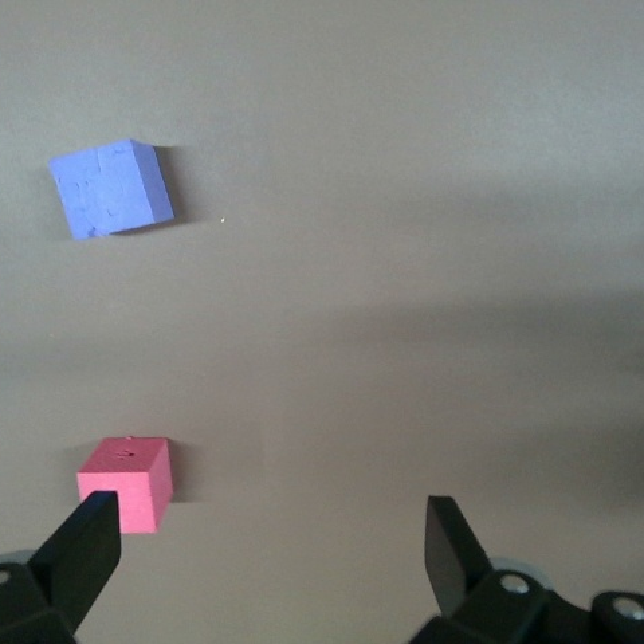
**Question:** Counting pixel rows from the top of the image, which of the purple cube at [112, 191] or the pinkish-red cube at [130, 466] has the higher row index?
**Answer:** The pinkish-red cube

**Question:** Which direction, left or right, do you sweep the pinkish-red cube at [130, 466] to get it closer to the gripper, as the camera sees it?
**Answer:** Right

